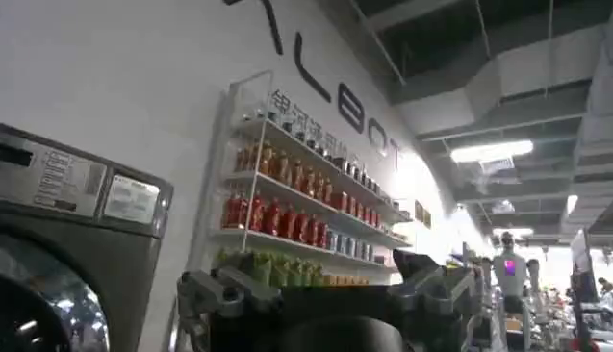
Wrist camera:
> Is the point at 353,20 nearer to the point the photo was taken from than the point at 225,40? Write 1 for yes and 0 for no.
0
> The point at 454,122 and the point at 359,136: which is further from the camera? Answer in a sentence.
Of the two, the point at 454,122 and the point at 359,136, the farther is the point at 454,122.
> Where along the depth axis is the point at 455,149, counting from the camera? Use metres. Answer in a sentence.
The depth of the point at 455,149 is 6.12m.
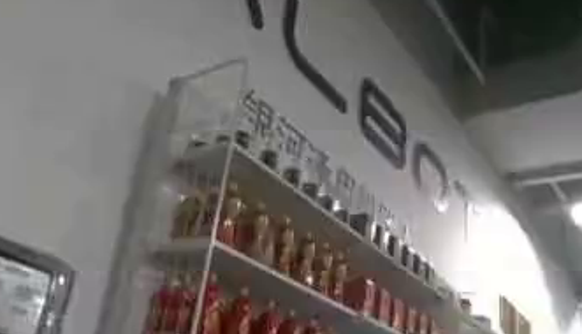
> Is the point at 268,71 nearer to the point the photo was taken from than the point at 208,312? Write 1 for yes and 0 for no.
0
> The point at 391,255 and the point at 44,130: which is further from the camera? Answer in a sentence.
Of the two, the point at 391,255 and the point at 44,130, the farther is the point at 391,255.
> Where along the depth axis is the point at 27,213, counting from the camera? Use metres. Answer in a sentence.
The depth of the point at 27,213 is 1.66m.
